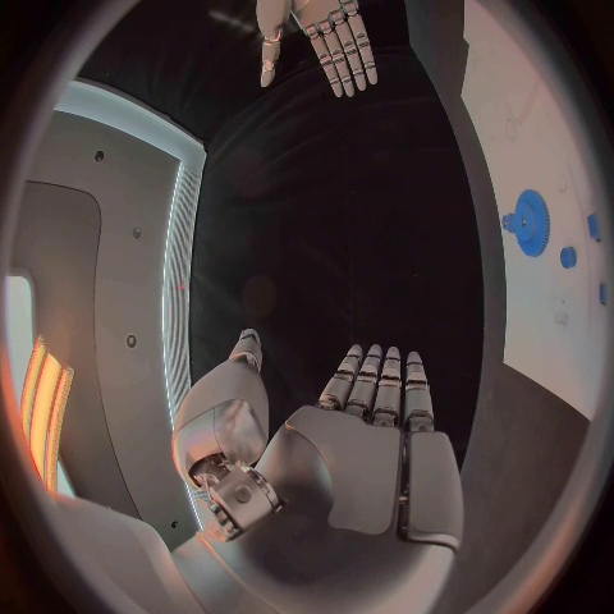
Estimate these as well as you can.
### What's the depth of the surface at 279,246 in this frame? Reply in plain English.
The range from the camera to the surface at 279,246 is 754 millimeters.

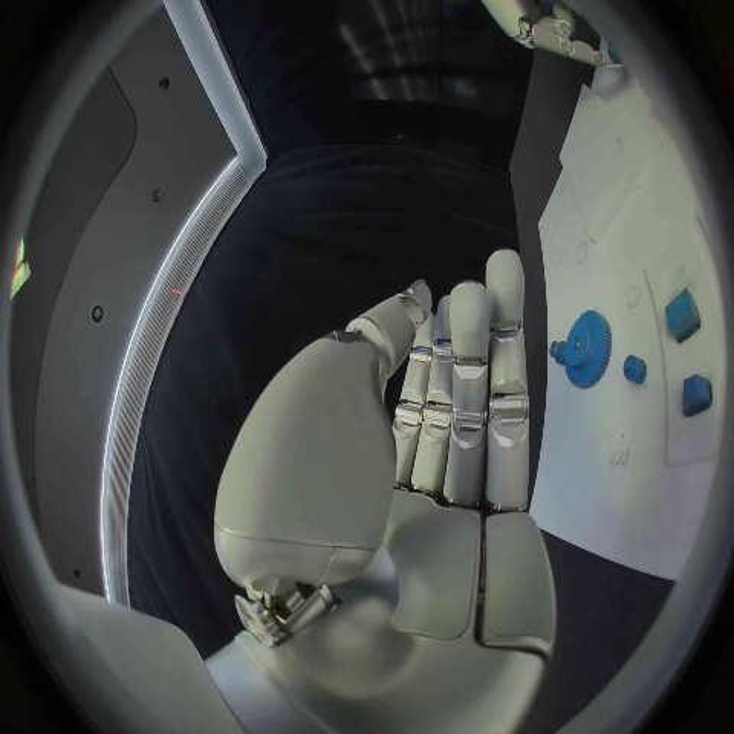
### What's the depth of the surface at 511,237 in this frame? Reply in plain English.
The range from the camera to the surface at 511,237 is 630 millimeters.

